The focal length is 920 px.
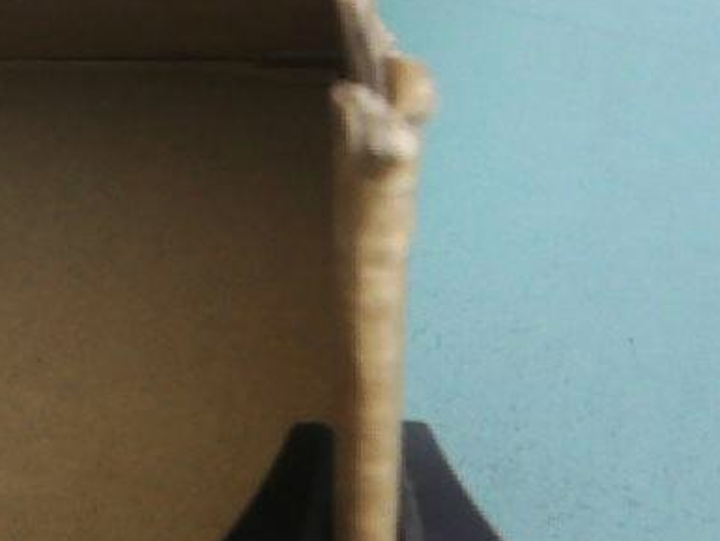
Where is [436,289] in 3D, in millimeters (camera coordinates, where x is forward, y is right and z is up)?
(422, 35, -9)

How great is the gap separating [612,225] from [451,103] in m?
0.098

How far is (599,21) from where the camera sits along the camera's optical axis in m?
0.476

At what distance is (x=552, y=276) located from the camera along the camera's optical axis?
1.394ft

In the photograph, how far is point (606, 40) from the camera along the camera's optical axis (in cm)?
47.2

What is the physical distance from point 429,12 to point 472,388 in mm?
199

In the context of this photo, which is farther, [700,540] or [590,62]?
[590,62]

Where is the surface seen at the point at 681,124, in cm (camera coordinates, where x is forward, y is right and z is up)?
(45.4, 15.7, 7.2)

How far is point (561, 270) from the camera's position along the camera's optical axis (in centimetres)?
42.6

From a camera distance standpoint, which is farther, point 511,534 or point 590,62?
point 590,62

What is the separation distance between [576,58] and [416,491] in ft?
1.329

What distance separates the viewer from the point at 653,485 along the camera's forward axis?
1.283 feet

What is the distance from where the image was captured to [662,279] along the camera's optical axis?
42.5 cm

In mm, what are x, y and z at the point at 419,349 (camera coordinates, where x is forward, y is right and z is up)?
(412, 27, -35)

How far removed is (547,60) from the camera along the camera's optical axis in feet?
1.533

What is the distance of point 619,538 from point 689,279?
12.1 cm

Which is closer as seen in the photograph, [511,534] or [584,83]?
[511,534]

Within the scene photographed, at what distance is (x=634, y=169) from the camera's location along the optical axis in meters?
0.445

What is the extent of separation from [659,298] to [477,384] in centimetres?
9.3

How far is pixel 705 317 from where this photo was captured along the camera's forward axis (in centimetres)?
41.8

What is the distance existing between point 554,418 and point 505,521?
4.9cm
